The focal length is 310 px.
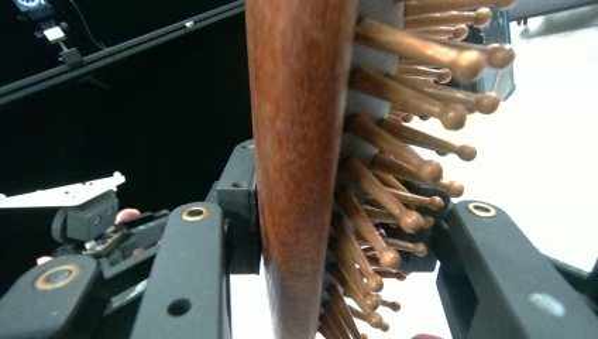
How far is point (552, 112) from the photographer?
0.43 m

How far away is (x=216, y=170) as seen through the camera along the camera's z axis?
125.1cm

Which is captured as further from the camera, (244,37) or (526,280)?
(244,37)

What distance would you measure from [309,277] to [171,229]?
3.6 cm

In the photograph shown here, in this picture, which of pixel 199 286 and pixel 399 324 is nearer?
pixel 199 286

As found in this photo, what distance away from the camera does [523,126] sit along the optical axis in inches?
16.65

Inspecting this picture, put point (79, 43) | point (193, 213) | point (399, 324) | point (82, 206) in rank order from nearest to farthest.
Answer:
point (193, 213) < point (399, 324) < point (82, 206) < point (79, 43)

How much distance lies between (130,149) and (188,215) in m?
1.15

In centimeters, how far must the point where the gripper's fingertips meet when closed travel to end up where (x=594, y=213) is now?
28.6

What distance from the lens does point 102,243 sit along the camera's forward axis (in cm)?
29.2

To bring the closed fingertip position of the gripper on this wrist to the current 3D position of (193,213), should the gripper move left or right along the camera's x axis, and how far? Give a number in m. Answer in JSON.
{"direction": "left", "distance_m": 0.035}

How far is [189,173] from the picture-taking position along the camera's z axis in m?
1.20

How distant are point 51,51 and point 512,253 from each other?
1.18 meters

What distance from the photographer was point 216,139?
4.028 feet

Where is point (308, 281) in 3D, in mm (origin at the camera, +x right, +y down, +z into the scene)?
(3, 29, 80)

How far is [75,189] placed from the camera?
295mm

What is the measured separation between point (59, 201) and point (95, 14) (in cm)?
92.4

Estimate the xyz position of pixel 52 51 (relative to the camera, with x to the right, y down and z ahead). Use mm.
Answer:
(-715, -342, 886)

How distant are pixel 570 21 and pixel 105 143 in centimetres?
368.4

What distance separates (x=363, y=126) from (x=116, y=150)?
3.857ft

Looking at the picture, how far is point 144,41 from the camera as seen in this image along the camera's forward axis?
1005mm

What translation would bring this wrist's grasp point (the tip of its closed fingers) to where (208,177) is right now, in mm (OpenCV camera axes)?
(-374, 26, 1126)

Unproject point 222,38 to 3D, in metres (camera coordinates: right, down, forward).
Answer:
(-0.290, -0.496, 1.163)

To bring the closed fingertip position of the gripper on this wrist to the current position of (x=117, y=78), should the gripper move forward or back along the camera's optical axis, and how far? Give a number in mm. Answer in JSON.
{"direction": "forward", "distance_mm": 889}

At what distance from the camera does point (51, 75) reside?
2.876 feet

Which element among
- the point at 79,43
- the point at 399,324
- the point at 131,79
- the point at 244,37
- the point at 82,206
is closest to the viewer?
the point at 399,324
